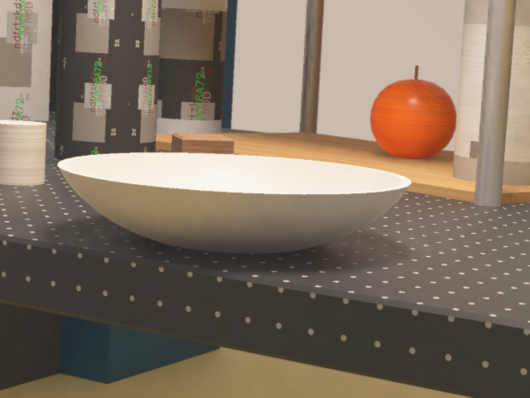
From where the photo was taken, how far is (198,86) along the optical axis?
3.759 feet

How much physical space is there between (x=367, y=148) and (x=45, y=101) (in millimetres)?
339

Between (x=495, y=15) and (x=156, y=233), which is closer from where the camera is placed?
(x=156, y=233)

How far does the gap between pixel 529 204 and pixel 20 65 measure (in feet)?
1.923

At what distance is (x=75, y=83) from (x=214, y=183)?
8.51 inches

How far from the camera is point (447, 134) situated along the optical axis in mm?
967

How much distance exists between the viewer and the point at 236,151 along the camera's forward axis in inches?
38.30

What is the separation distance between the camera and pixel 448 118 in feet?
3.159

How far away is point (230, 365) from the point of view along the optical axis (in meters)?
3.315

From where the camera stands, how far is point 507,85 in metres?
0.767

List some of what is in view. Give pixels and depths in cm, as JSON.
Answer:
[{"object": "cylinder", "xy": [22, 152], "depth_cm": 75.2}]

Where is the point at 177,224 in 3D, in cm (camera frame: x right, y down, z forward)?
(-3.5, 1.0, 53.4)

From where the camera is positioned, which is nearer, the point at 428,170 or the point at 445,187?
the point at 445,187

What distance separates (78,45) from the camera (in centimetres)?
83.8

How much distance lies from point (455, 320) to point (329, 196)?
8.6cm

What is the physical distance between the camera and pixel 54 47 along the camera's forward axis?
118.13 inches

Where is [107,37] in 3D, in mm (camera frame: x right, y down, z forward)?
(-99, -101, 833)

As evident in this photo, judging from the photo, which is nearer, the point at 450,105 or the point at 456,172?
the point at 456,172
